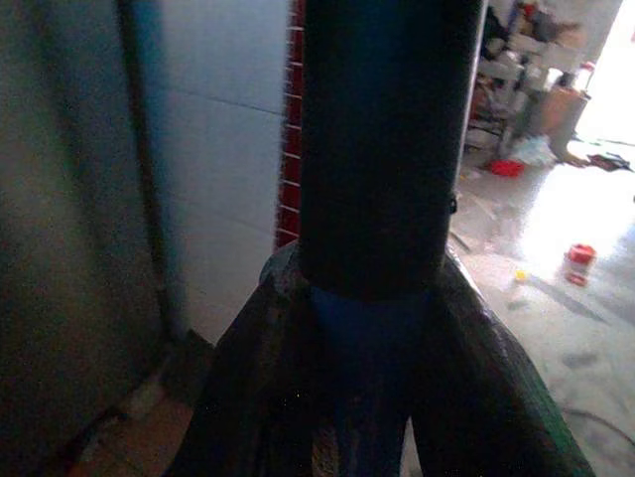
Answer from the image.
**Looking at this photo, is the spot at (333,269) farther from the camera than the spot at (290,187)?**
No

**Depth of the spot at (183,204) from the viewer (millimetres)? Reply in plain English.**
Somewhere near 890 mm.

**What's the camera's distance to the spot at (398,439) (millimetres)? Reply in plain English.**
Its depth is about 79 mm.

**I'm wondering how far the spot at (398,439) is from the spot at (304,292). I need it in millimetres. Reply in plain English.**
My estimate is 37 mm.

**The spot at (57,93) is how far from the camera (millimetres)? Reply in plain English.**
Around 594 mm.

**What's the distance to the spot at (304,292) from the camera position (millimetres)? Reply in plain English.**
Depth: 69 mm.

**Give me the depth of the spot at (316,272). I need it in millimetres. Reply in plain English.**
67 mm or so.

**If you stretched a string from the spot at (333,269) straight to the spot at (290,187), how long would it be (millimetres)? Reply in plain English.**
Around 659 mm, point to point.

